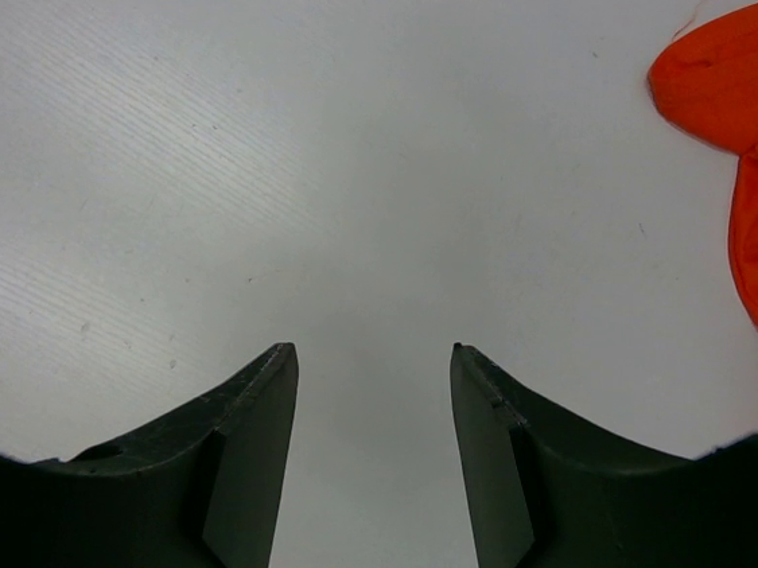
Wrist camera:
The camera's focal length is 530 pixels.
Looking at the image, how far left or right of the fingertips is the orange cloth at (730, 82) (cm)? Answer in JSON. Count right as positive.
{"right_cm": 24.2}

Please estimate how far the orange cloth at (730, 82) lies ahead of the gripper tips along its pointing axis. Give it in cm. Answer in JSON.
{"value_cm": 25.5}

